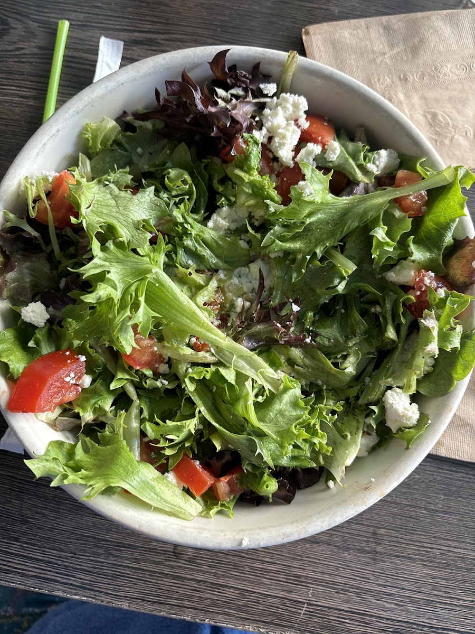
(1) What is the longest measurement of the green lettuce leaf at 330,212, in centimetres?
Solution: Around 8.5 cm long.
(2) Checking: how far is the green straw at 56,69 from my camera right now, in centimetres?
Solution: Maybe 37.0 cm.
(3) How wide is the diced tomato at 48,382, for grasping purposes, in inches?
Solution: I'd estimate 0.8 in.
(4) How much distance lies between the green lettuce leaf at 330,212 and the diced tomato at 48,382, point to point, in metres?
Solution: About 0.139 m, straight-line.
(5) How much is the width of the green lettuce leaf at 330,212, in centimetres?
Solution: Somewhere near 3.6 cm.
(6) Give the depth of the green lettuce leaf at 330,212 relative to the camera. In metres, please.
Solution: I'd estimate 0.308 m.
